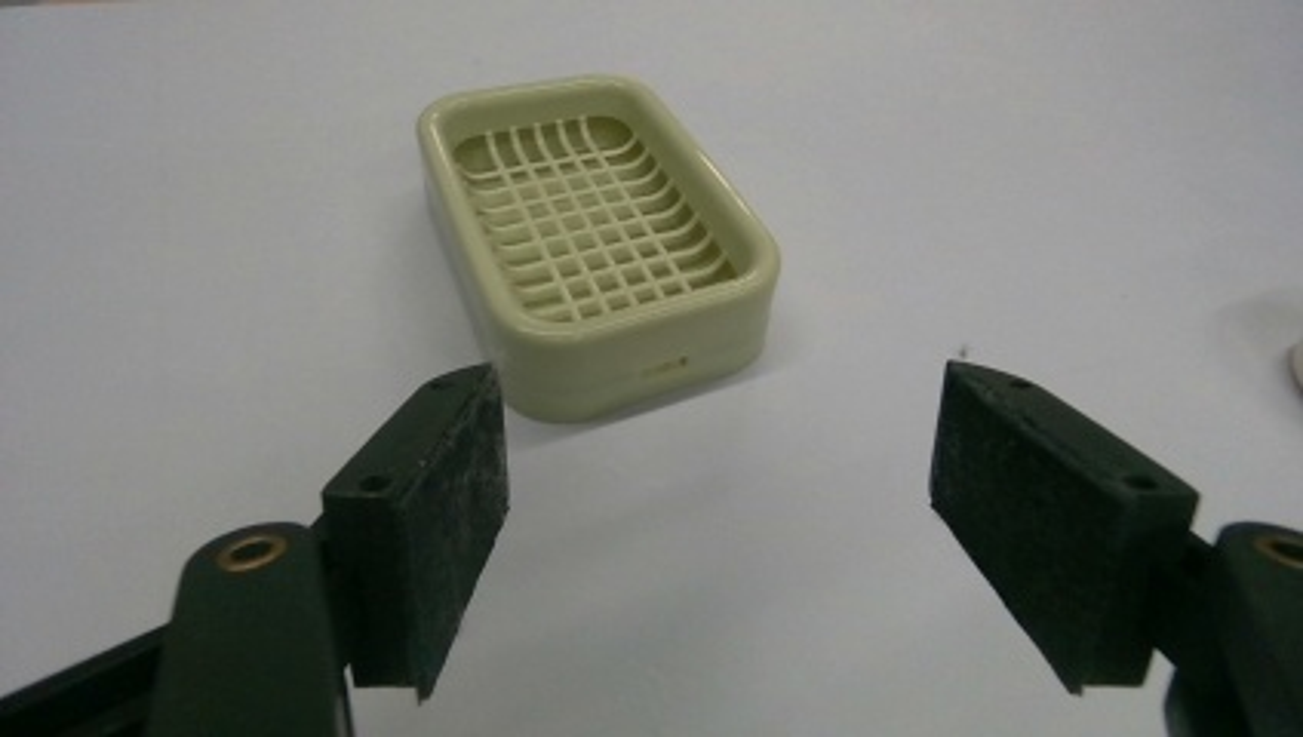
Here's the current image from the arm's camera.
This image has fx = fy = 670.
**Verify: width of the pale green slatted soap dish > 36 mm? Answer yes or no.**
Yes.

